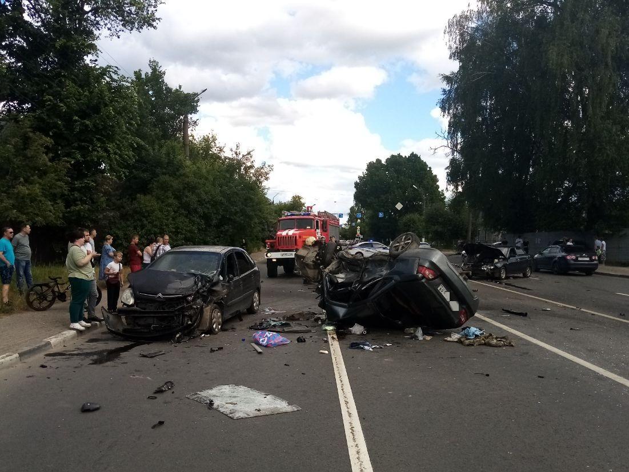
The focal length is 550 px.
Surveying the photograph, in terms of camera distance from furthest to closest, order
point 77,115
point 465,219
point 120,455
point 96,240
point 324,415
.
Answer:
point 465,219
point 96,240
point 77,115
point 324,415
point 120,455

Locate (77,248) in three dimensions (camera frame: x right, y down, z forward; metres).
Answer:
(-4.13, 0.22, 9.44)

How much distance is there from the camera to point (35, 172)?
1829 cm

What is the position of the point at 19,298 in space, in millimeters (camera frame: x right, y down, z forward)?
(-6404, 1359, 11702)

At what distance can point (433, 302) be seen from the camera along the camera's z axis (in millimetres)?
8704

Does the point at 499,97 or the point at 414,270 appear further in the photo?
the point at 499,97

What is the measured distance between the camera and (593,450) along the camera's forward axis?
14.5ft

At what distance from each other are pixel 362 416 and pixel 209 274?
5.42m

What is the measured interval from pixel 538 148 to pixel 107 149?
25.5m

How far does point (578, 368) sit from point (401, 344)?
8.50 feet

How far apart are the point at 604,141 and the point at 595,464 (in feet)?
93.3

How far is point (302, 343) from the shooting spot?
8.87 metres

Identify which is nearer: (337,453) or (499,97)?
(337,453)

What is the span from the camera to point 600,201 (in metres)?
32.6

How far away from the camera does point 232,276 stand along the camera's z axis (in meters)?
10.7

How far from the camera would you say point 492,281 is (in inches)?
842

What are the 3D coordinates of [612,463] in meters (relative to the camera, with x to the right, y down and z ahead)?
(2.23, 1.71, 4.15)

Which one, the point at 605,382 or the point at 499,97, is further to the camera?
the point at 499,97

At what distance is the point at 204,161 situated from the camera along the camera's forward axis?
1320 inches

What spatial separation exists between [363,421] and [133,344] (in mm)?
5022

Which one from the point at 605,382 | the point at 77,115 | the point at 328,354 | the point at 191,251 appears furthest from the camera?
the point at 77,115

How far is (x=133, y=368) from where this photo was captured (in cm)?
718

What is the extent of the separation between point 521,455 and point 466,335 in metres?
4.81
